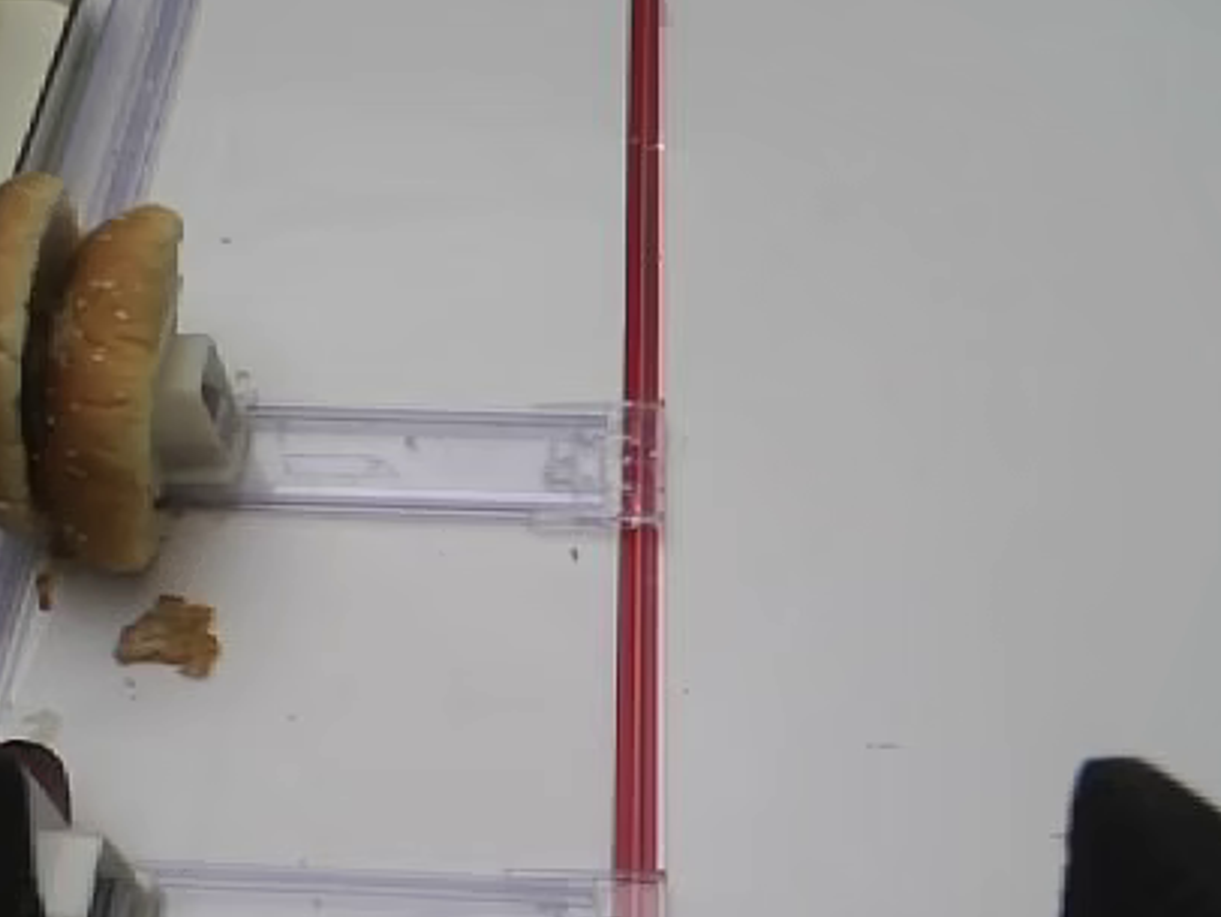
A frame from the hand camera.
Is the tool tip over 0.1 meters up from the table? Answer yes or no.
yes
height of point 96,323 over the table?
~0.077 meters
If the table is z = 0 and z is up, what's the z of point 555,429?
~0.000 meters
